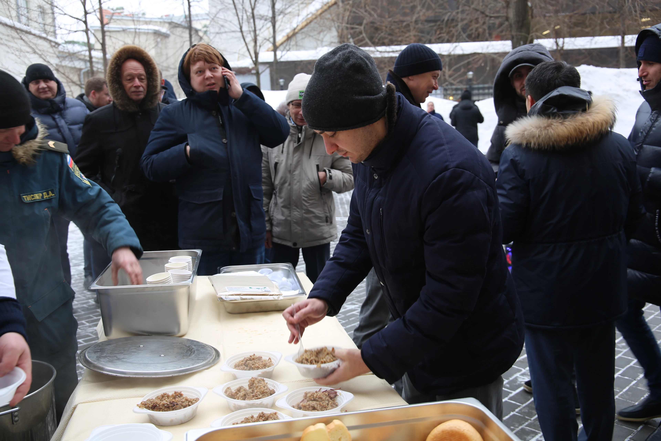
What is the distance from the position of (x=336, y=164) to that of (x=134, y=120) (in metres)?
1.62

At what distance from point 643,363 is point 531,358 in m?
1.12

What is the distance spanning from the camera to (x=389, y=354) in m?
1.49

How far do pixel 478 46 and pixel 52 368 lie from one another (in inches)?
743

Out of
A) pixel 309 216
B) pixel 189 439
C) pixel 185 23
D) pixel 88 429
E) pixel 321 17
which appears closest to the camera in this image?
pixel 189 439

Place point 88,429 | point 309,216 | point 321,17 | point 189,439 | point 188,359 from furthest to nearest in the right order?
point 321,17
point 309,216
point 188,359
point 88,429
point 189,439

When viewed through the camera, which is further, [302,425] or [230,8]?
[230,8]

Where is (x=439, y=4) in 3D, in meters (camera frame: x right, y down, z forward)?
(3.75, -7.47, 17.28)

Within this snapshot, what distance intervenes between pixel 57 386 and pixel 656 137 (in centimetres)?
342

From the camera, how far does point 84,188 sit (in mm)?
2391

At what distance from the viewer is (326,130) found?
1525mm

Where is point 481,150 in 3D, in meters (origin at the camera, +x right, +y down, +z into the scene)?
(4.10, -1.90, 13.55)

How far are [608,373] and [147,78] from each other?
11.9ft

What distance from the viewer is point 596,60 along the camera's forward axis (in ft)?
64.2

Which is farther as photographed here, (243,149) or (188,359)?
(243,149)

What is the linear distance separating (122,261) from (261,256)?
4.50ft

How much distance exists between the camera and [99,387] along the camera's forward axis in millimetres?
1705

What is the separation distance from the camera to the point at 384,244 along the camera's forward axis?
5.38ft

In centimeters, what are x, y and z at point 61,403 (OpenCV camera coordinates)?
(-131, 89, 244)

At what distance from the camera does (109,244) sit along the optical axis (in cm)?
229

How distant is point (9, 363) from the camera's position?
4.97 ft

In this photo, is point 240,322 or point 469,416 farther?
point 240,322

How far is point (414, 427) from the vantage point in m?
1.20
